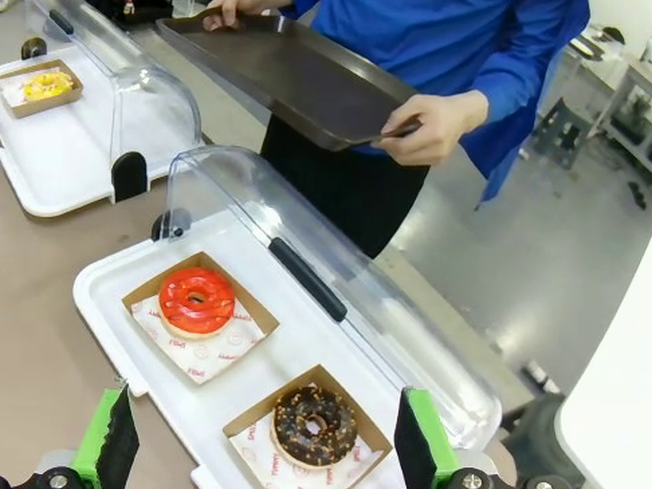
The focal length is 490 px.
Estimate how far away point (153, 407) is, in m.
0.51
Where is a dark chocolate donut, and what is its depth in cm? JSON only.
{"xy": [306, 406], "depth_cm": 50.7}
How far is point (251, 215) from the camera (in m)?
0.45
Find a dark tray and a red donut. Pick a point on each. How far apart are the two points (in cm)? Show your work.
Dark tray: pixel (325, 89), depth ~ 64.3 cm
Red donut: pixel (196, 296), depth ~ 57.0 cm
Gap in the image plane ~ 32.8 cm
Depth gap = 64.3 - 57.0 = 7.3 cm
Straight-line distance = sqrt(gap in the image plane**2 + depth gap**2) = sqrt(32.8**2 + 7.3**2) = 33.6 cm
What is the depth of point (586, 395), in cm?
64.0
